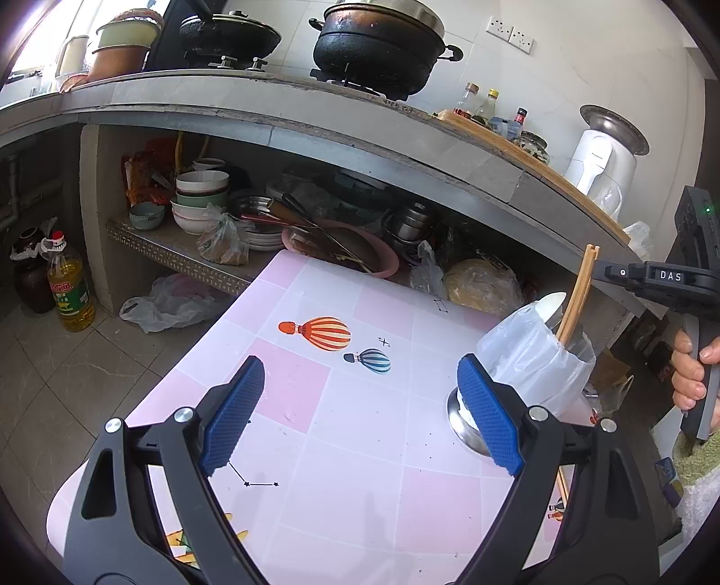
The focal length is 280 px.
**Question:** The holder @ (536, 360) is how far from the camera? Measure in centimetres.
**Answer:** around 21 cm

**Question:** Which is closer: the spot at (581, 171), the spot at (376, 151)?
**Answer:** the spot at (376, 151)

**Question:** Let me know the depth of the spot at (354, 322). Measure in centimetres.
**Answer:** around 40 cm

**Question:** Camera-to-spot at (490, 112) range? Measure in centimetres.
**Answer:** around 67 cm

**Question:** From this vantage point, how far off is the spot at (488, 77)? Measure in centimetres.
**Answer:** around 65 cm

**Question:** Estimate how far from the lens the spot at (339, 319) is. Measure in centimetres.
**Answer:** around 39 cm

